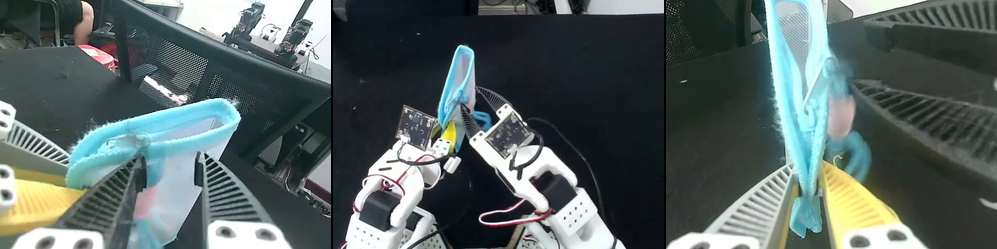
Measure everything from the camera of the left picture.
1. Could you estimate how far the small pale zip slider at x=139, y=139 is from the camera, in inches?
About 5.3 in
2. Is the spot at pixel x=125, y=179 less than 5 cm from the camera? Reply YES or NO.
NO
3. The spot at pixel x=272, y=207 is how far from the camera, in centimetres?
About 38.3 cm
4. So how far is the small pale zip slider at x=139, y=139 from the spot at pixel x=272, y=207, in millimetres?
About 334 mm
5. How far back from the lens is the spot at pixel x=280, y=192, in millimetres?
About 415 mm
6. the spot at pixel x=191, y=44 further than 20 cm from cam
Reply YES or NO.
YES
